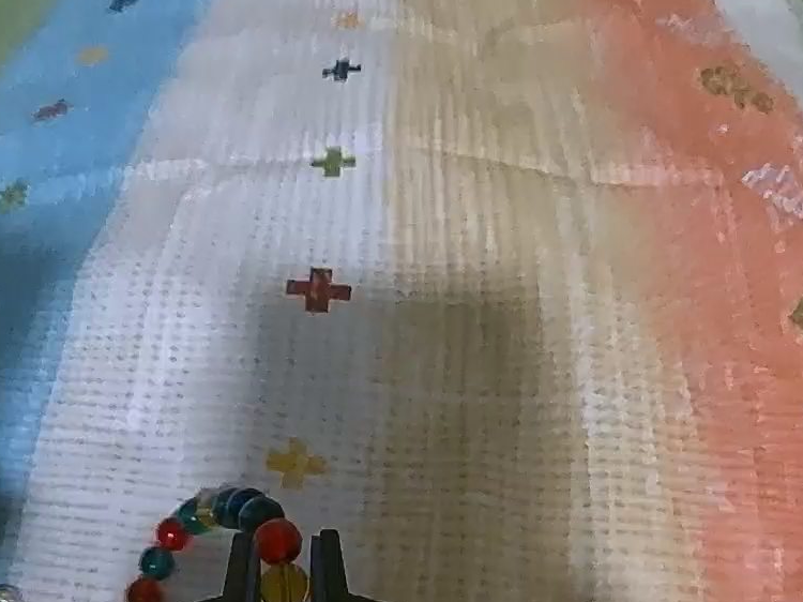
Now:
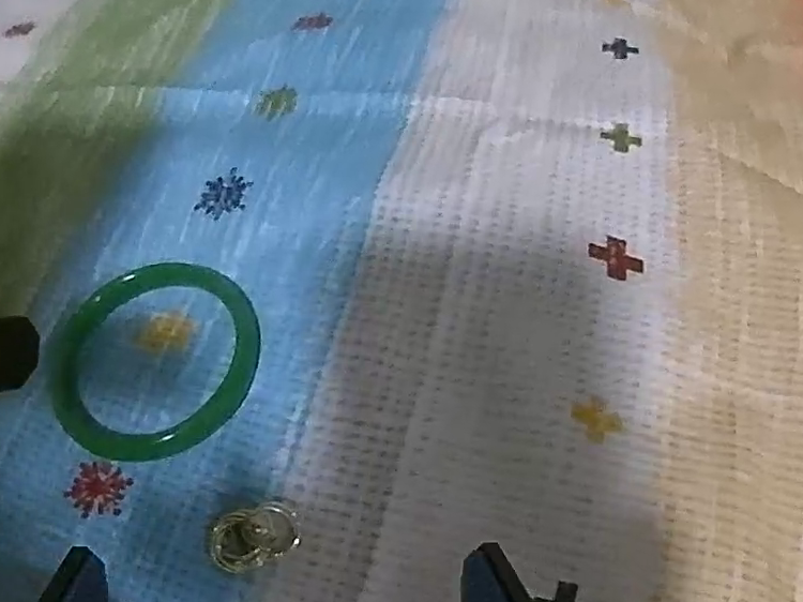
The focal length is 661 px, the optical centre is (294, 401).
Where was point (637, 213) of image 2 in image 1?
[347, 237]
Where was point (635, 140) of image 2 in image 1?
[348, 162]
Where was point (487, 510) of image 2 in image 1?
[189, 576]
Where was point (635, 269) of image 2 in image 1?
[340, 297]
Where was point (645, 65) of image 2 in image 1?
[365, 82]
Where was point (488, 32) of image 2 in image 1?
[211, 85]
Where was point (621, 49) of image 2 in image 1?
[342, 71]
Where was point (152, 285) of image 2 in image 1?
out of view
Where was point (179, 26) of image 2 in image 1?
out of view
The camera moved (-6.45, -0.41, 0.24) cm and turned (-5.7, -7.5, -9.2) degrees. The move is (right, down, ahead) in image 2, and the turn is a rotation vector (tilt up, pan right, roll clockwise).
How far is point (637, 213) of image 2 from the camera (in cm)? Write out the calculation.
Match in image 1: (347, 237)
Lens distortion: too large to triangulate
Depth by eye ≈ 20.2 cm
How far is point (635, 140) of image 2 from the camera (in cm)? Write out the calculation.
Match in image 1: (348, 162)
Lens distortion: too large to triangulate
Depth by eye ≈ 21.3 cm
